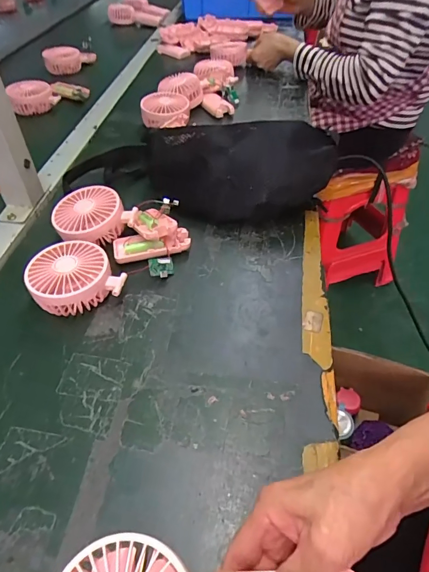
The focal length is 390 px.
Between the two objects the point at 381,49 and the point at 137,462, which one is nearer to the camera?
the point at 137,462

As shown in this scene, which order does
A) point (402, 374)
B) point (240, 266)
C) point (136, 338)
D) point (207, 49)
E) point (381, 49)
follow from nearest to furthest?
point (136, 338) → point (240, 266) → point (381, 49) → point (402, 374) → point (207, 49)

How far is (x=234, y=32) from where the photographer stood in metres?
1.041

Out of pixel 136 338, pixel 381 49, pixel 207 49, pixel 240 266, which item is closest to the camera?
pixel 136 338

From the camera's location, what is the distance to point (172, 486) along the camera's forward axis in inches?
12.25

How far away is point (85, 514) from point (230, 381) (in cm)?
16.0

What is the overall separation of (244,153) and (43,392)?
35.7 centimetres

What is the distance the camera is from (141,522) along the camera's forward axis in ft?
0.967

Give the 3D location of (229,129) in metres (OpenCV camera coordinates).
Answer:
(0.020, -0.213, 0.531)

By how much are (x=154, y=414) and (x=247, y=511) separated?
111 mm

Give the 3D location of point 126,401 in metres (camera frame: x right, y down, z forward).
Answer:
(-0.081, 0.107, 0.361)

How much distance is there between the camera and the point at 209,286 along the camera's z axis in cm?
45.7

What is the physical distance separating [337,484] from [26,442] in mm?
258

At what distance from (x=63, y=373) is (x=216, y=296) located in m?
0.180

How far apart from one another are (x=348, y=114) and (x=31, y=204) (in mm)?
721

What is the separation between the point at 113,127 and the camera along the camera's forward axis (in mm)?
727

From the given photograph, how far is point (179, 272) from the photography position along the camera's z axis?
1.552 ft

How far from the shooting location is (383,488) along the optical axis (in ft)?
0.778

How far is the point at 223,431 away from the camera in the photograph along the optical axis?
0.340 metres

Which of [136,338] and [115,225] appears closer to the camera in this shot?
[136,338]

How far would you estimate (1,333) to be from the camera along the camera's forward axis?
1.363 ft

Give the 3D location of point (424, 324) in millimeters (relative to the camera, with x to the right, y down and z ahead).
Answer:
(704, 129, 1310)

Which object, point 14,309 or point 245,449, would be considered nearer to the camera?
point 245,449
